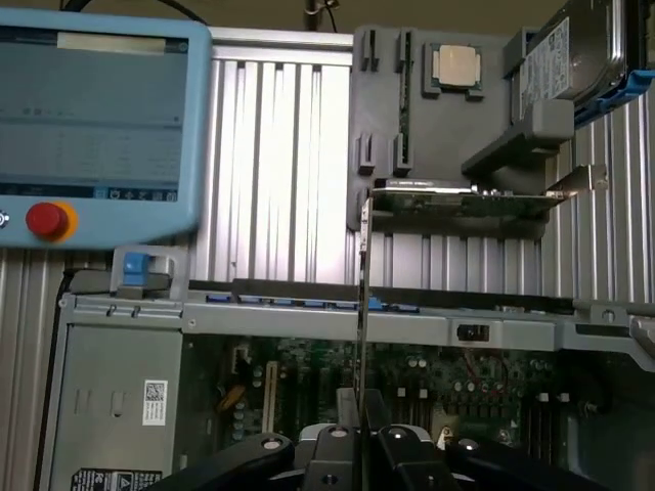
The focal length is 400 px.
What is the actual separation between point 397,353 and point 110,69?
0.390m

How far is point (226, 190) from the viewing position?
412mm

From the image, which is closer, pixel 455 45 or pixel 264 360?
pixel 264 360

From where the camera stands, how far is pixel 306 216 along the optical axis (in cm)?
41.4

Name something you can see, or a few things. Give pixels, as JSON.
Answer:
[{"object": "ram", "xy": [361, 307]}]

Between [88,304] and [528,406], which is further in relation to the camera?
[528,406]

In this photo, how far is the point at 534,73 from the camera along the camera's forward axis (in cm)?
37.4

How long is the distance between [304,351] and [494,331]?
194 mm

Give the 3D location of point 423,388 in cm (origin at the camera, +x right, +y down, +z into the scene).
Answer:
(9.2, 13.2, 38.4)

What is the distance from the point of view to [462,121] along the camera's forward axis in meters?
0.420

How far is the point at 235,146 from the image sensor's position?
417 mm

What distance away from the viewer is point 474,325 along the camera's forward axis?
24.2 centimetres

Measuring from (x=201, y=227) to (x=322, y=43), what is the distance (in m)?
0.234

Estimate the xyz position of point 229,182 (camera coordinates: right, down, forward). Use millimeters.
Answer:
(-99, -70, 413)

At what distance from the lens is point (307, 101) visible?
1.396ft

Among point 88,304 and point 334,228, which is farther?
point 334,228

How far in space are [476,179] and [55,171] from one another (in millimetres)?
411

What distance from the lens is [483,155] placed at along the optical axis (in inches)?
14.45
